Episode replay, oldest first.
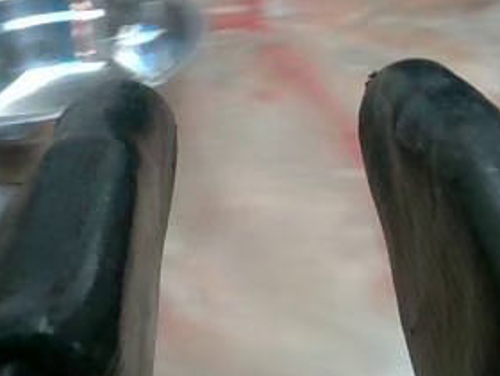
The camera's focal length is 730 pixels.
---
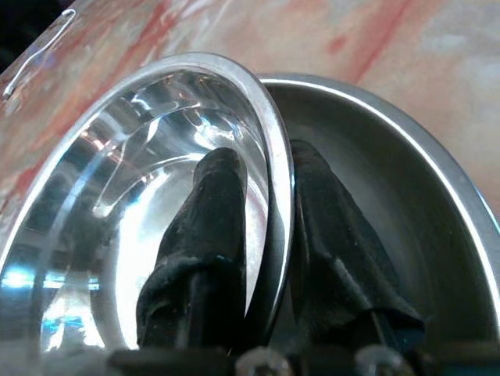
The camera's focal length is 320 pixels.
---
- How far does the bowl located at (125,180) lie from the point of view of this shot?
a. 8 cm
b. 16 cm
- b
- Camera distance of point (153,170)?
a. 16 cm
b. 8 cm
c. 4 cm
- a
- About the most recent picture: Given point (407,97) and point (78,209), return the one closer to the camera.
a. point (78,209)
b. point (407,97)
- b
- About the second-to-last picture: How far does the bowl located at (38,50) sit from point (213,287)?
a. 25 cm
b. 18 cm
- b
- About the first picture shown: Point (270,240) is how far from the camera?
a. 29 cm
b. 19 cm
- a
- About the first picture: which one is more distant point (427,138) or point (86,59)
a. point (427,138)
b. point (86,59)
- b
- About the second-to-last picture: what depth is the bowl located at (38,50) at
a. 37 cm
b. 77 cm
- a
